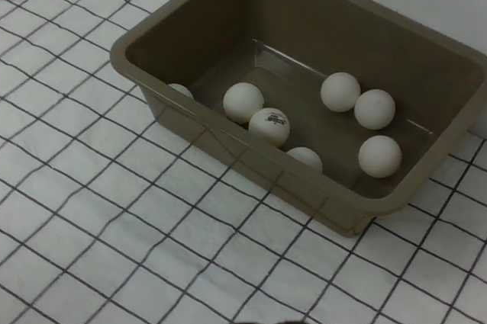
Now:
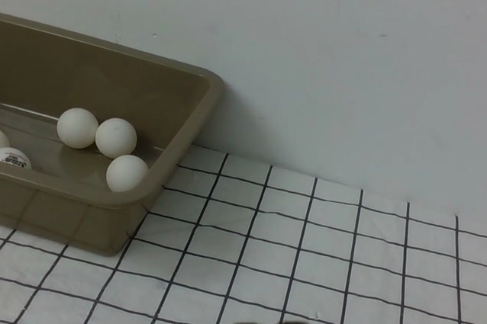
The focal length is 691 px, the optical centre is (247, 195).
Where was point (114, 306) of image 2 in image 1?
[344, 291]
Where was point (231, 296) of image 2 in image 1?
[456, 307]
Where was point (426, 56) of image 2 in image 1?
out of view
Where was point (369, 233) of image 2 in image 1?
out of view
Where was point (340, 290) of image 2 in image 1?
out of view
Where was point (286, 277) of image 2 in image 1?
out of view
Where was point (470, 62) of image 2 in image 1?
out of view
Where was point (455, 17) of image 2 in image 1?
out of view
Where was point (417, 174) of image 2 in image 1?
out of view
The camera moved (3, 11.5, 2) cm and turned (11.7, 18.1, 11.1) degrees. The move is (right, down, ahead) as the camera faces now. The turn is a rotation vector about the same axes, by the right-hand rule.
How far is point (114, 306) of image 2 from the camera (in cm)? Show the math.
Match in image 1: (344, 291)
Lens distortion: small
With the camera's turn undone = (344, 291) rotated by (-11.7, -18.1, -11.1) degrees = (156, 442)
Parallax in y = 442 − 306 = 136 px
Pixels from centre = 442 − 195 = 247 px
Depth = (focal length × move down − pixels from centre × move ahead) / parallax = (691 × 11.5 − 247 × 2) / 136 = (7946.5 − 494) / 136 = 7452.5 / 136 = 54.8 cm
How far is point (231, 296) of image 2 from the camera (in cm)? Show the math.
Match in image 1: (456, 307)
Lens distortion: small
With the camera's turn undone = (456, 307) rotated by (-11.7, -18.1, -11.1) degrees = (268, 427)
Parallax in y = 427 − 296 = 131 px
Pixels from centre = 427 − 195 = 232 px
Depth = (focal length × move down − pixels from centre × move ahead) / parallax = (691 × 11.5 − 232 × 2) / 131 = (7946.5 − 464) / 131 = 7482.5 / 131 = 57.1 cm
